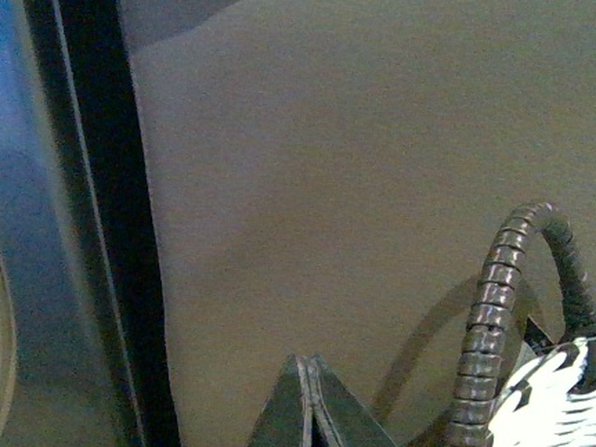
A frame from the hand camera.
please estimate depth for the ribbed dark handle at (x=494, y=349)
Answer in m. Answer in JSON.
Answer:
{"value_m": 0.159}
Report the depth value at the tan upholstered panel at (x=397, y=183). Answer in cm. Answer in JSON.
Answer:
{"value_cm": 25.7}
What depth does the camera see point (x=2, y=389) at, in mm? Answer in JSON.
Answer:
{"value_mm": 303}
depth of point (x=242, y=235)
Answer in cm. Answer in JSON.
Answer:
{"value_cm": 27.2}
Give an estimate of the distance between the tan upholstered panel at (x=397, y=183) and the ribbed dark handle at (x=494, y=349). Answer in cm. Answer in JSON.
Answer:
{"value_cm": 11.2}
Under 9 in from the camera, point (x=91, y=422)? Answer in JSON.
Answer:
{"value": false}
